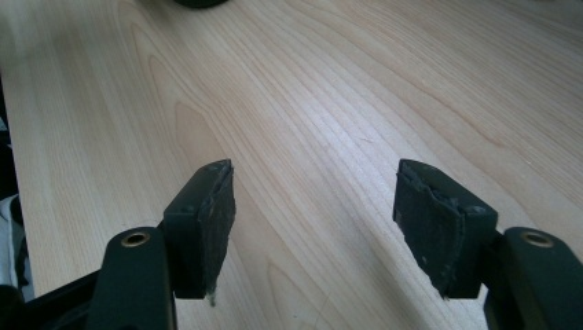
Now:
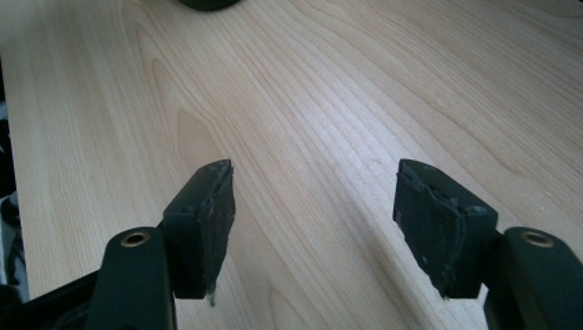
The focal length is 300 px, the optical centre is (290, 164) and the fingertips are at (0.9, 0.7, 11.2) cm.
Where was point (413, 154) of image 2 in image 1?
[401, 132]
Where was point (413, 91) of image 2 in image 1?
[399, 74]
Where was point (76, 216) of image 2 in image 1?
[77, 207]
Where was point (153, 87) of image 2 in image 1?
[150, 81]
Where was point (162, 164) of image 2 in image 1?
[161, 153]
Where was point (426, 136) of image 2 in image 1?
[413, 115]
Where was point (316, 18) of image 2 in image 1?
[306, 11]
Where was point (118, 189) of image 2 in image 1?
[119, 178]
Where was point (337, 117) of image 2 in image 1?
[328, 101]
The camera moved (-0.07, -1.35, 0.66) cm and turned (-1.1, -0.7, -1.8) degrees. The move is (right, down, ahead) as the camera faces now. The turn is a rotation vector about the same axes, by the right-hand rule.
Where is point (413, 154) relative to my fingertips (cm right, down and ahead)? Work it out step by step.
In image 1: (401, 132)
Lens distortion: small
Corrected for the turn = (401, 132) rotated by (1.1, 0.7, 1.8) degrees = (406, 130)
Shift in y = 130 - 154 = -24 px
Pixels from centre = 130 - 164 = -34 px
Depth = (focal length × move down - pixels from centre × move ahead) / shift = (300 × (-1.35) - (-34) × 0.66) / (-24) = (-405 - (-22.44)) / (-24) = -382.56 / (-24) = 15.9 cm
Right of the camera = (x - centre x) × depth / focal length = (413 - 290) × 15.9 / 300 = 6.5 cm
Down from the camera = (y - centre y) × depth / focal length = (154 - 164) × 15.9 / 300 = -0.5 cm
Offset = (right, down, depth) - fingertips = (6.5, -0.5, 15.9) - (0.9, 0.7, 11.2) = (5.6, -1.2, 4.7) cm
Between the fingers? no
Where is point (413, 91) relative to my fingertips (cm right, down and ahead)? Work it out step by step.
In image 1: (399, 74)
Lens distortion: small
Corrected for the turn = (399, 74) rotated by (1.1, 0.7, 1.8) degrees = (407, 71)
Shift in y = 71 - 91 = -20 px
Pixels from centre = 71 - 164 = -93 px
Depth = (focal length × move down - pixels from centre × move ahead) / shift = (300 × (-1.35) - (-93) × 0.66) / (-20) = (-405 - (-61.38)) / (-20) = -343.62 / (-20) = 17.2 cm
Right of the camera = (x - centre x) × depth / focal length = (413 - 290) × 17.2 / 300 = 7.1 cm
Down from the camera = (y - centre y) × depth / focal length = (91 - 164) × 17.2 / 300 = -4.2 cm
Offset = (right, down, depth) - fingertips = (7.1, -4.2, 17.2) - (0.9, 0.7, 11.2) = (6.2, -4.9, 6.0) cm
Between the fingers? no
